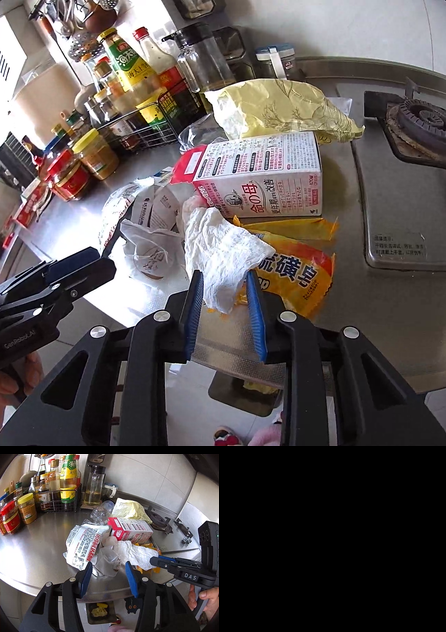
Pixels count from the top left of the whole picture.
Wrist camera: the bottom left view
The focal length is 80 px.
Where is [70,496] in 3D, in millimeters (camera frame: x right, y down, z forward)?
(-147, -173, 261)

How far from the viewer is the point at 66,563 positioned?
6.66 inches

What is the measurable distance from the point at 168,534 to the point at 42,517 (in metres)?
0.604

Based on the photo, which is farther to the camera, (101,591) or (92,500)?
(92,500)

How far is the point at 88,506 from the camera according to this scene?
1.182ft

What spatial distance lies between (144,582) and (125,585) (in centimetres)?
11.7

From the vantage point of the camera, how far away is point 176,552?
29.7 cm

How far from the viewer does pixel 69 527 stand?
24.6 centimetres

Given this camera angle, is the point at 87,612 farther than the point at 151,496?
No

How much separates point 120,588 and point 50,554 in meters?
0.184

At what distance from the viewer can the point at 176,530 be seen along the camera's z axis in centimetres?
46.6

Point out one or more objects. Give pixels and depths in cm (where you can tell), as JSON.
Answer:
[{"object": "steel counter", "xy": [34, 550]}, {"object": "wire rack", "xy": [60, 495]}, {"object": "crumpled white cup bag", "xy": [109, 562], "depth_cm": 15.0}, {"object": "white printed wrapper", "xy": [83, 547], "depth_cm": 14.0}, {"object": "bin", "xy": [101, 613], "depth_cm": 54.8}, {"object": "clear crushed bottle", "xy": [102, 511]}]

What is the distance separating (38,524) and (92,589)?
0.952ft

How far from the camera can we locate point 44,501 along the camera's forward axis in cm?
23.4

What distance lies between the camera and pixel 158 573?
0.679ft

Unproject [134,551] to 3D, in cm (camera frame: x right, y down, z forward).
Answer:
(5.9, 2.2, 19.2)

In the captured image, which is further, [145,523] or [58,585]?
[145,523]

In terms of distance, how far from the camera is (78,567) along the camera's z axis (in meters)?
0.135
